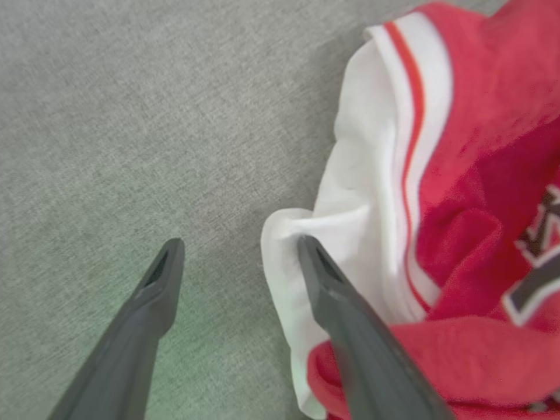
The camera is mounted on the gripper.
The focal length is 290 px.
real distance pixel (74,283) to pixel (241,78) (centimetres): 12.5
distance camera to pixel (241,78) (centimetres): 13.6
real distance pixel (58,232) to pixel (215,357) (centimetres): 9.3
